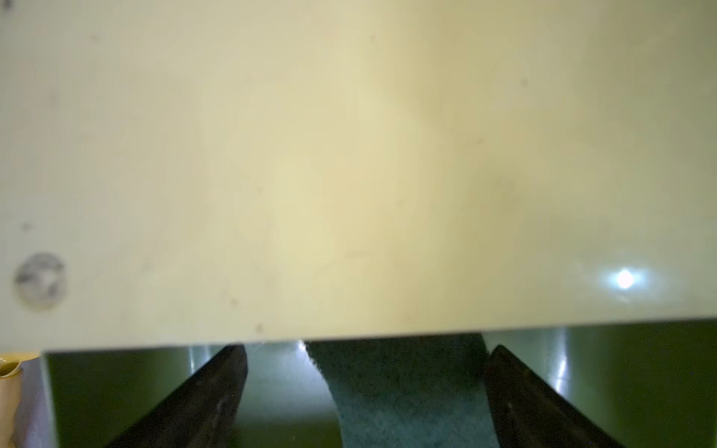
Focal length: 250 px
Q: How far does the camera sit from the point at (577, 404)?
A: Around 10.4 centimeters
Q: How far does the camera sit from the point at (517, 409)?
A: Around 7.6 centimeters
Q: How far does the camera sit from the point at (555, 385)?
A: Around 10.5 centimeters
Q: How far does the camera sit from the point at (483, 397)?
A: Around 9.2 centimeters
